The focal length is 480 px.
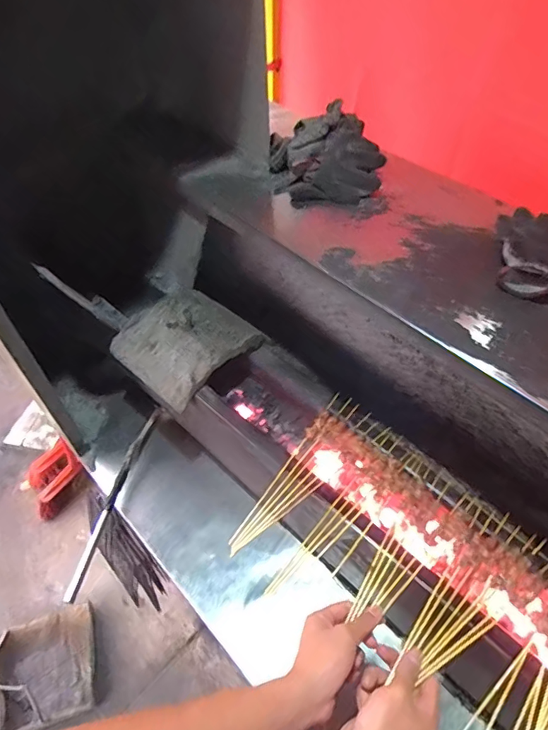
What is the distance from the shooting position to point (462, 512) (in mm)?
656

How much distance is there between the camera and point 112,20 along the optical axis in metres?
0.73

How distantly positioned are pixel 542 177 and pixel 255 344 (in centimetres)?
76.8

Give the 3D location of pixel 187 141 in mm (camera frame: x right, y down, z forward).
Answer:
(-195, -503, 1079)

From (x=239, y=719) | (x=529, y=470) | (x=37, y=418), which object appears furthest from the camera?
(x=37, y=418)

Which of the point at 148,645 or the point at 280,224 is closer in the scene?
the point at 280,224

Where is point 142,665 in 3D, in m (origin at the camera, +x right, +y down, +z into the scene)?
(-0.373, 0.850, 1.356)

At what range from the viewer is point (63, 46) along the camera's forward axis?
26.50 inches

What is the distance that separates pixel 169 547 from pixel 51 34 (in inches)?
31.20

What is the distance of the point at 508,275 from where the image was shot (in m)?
0.64

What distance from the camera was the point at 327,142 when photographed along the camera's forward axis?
779 mm

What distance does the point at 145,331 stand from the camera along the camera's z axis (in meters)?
0.86

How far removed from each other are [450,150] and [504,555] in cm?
87.2

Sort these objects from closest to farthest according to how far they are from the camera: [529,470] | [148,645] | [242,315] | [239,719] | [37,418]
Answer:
1. [239,719]
2. [529,470]
3. [242,315]
4. [148,645]
5. [37,418]

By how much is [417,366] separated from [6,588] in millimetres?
1413

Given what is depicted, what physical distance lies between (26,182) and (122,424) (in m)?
0.48

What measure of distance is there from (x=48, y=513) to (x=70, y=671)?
1.595 ft

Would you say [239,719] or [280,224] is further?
[280,224]

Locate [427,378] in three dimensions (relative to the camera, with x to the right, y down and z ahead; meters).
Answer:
(0.254, 0.022, 0.794)

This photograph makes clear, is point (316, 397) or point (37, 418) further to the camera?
point (37, 418)

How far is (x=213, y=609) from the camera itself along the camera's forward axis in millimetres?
780

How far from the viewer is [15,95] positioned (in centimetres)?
66.0

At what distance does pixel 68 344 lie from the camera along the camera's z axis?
0.98 m
